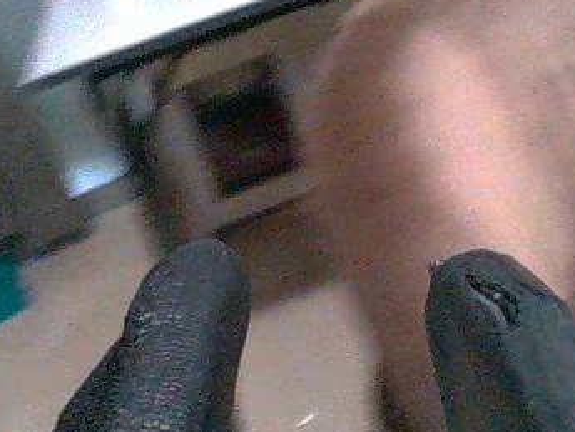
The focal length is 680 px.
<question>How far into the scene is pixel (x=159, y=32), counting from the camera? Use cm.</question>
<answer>75.0 centimetres</answer>
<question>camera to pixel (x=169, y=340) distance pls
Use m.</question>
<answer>0.070 metres</answer>
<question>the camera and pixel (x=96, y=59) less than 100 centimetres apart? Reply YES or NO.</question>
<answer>YES</answer>
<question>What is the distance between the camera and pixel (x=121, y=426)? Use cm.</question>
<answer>6.1 centimetres</answer>
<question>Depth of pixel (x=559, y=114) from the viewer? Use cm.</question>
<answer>63.1 centimetres</answer>
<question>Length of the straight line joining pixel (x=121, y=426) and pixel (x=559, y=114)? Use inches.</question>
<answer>25.2 inches</answer>
